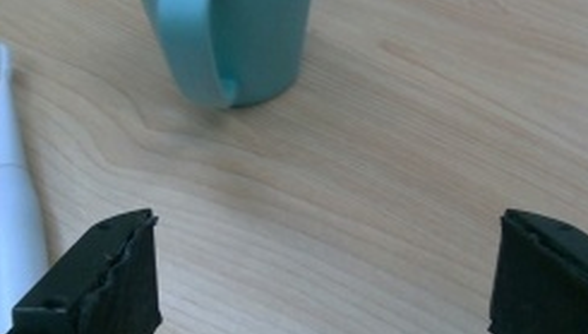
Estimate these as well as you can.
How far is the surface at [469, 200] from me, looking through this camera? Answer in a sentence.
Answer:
From where the picture was taken, the surface at [469, 200] is about 0.231 meters away.
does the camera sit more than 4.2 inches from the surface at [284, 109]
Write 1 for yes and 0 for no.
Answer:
1
